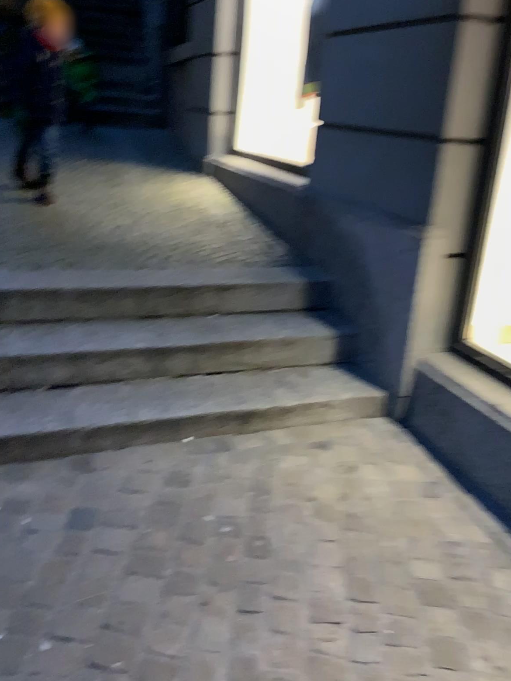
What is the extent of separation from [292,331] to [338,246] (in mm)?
397

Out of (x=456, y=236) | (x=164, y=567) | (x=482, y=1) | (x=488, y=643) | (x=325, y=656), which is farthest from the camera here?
(x=456, y=236)

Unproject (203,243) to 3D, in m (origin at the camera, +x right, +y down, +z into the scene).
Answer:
(-0.28, -0.52, 3.74)

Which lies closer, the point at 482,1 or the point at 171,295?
the point at 482,1

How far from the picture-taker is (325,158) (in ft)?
9.21

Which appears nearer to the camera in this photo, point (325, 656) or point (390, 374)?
point (325, 656)

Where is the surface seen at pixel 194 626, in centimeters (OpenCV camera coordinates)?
(-14, 67, 166)

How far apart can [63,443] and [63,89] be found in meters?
2.29

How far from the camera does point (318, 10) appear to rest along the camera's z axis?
2.92 meters

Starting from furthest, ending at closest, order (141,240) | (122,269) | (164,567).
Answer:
(141,240) > (122,269) > (164,567)

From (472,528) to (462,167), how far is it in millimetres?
1305

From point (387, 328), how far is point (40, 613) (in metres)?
1.69

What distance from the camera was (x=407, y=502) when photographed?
88.7 inches

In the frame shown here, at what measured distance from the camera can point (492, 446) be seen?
2.25 metres

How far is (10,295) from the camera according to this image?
2810mm

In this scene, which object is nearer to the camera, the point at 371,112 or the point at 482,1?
the point at 482,1

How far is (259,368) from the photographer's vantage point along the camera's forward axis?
288cm

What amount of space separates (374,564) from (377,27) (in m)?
1.93

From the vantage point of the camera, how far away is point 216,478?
231cm

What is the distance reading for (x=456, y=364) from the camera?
2641 mm

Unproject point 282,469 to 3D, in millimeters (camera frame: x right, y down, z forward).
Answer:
(92, 436, 2398)

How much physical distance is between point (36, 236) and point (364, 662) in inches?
106

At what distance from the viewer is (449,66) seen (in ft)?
8.49
